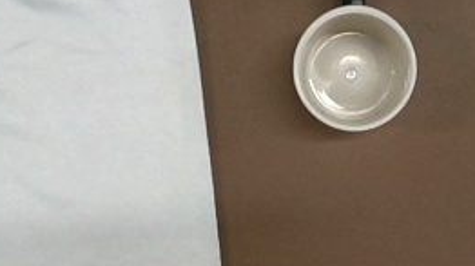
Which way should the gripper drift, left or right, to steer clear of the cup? left
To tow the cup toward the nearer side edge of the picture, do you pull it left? no
